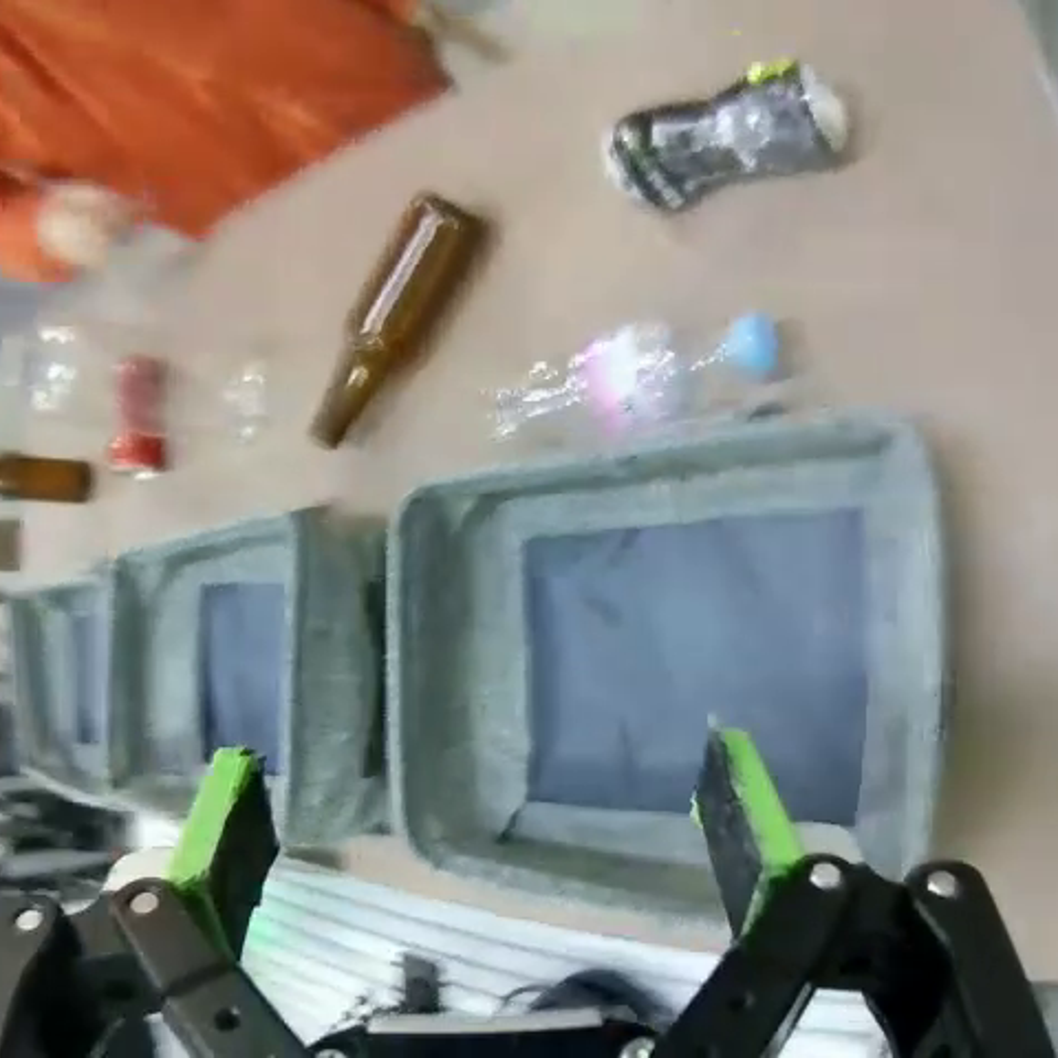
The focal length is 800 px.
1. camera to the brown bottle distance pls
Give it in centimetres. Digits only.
52.5
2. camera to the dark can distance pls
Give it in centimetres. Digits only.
37.2
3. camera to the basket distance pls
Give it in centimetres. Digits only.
47.4
